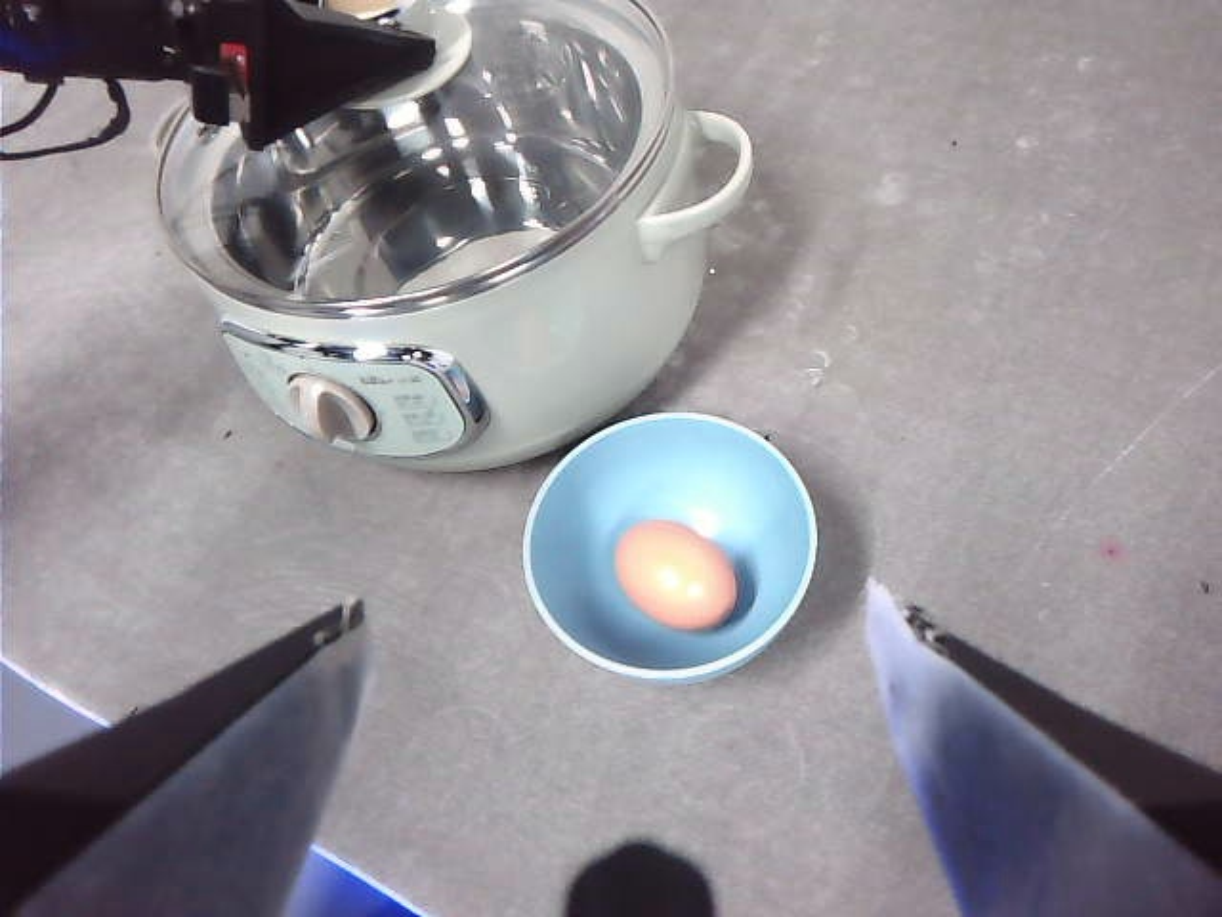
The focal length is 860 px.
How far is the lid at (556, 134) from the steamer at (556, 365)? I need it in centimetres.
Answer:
approx. 17.2 cm
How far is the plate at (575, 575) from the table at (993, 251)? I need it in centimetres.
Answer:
approx. 29.6 cm
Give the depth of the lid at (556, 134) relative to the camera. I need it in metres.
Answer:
approx. 0.477 m
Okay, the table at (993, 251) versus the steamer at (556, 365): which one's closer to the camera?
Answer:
the steamer
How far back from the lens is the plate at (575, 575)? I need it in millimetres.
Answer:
approx. 380 mm
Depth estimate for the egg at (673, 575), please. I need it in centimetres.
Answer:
approx. 36.3 cm
